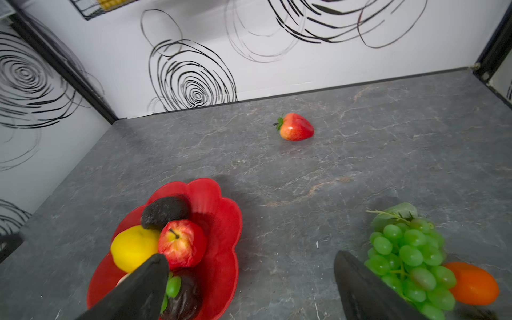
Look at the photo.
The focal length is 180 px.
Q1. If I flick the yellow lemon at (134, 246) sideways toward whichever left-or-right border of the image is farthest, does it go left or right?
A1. right

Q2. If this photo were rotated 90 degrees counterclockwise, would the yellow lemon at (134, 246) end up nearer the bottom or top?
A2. bottom

